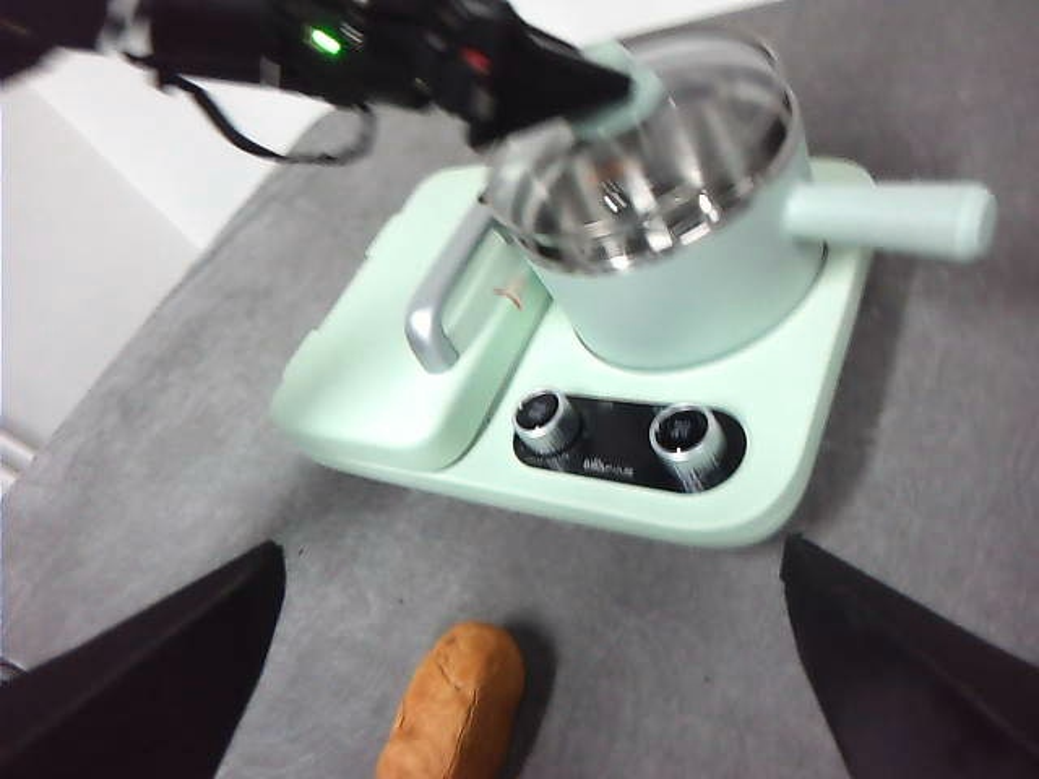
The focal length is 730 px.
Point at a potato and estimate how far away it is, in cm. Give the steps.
Position in the image: (452, 726)
Edges: (406, 692), (509, 727)
Apparent size = sqrt((509 - 406)^2 + (727 - 692)^2) = 109 px
True size ≈ 5.4 cm
Distance from the camera = focal length * true size / apparent size = 730 * 5.4 / 109 = 36.2 cm
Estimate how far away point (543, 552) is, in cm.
43.6
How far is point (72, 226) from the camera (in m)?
1.351
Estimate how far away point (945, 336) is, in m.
0.402
